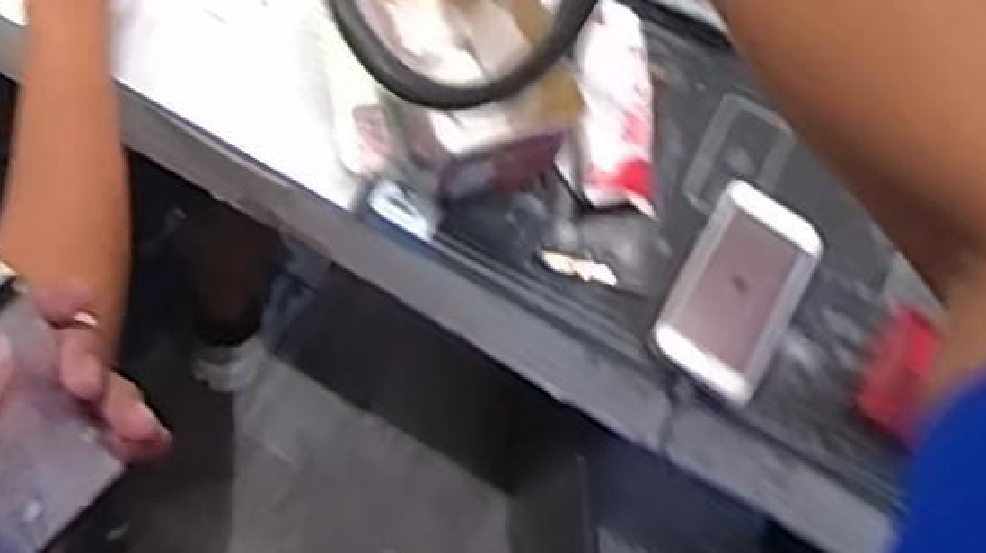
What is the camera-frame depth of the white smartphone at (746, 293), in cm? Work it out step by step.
Edge pixels: (783, 205), (692, 378)
Actual span across the line of sight ≈ 12.6 cm
Apparent span = √((783 − 692)² + (378 − 205)²) = 195 px
Focal length ≈ 1160 px
Depth = focal length × actual span / apparent span = 1160 × 12.6 / 195 = 75.0 cm
